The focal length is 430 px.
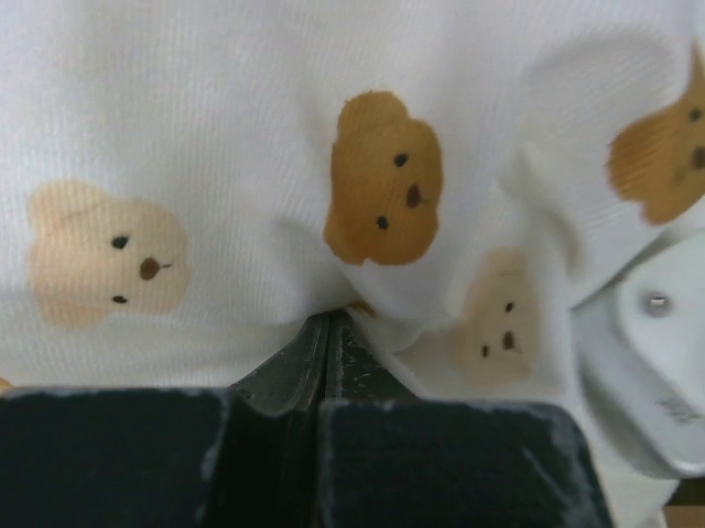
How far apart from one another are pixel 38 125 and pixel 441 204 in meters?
0.091

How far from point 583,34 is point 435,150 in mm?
39

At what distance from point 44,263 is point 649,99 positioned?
14.3 cm

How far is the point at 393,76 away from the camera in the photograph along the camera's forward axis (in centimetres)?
9.6

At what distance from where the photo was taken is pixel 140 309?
0.108m

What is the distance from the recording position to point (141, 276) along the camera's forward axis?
0.344ft

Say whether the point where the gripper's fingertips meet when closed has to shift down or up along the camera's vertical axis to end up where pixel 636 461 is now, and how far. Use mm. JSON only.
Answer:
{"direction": "down", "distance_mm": 26}

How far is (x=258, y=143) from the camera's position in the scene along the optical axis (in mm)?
97

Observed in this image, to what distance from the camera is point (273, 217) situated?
0.105 meters

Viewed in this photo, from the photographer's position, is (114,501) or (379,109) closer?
(114,501)

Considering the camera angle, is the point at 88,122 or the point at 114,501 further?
the point at 88,122

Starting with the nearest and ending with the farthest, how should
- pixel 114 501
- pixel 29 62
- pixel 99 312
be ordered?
pixel 114 501 → pixel 29 62 → pixel 99 312

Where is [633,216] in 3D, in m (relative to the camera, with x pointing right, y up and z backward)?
(0.068, 0.012, -0.102)

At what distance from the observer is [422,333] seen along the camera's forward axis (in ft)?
0.420

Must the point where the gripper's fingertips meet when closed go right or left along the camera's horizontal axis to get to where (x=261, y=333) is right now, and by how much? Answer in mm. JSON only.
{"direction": "left", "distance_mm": 20}

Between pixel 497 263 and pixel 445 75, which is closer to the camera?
pixel 445 75

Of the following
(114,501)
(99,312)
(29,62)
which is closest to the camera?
(114,501)

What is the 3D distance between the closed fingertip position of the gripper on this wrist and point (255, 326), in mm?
34

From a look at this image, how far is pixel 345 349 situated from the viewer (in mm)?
103

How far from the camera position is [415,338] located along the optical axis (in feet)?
0.417

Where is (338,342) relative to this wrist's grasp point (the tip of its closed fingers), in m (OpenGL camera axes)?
(0.003, -0.001, 0.042)

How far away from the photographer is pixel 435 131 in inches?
4.01

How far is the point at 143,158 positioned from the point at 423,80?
6.5 centimetres

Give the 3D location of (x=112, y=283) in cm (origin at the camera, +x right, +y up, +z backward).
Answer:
(-5.7, -0.4, -10.3)

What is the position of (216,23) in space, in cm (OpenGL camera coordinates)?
(-2.7, 4.9, -8.6)

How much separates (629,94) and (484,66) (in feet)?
0.115

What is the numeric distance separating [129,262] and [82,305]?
0.054ft
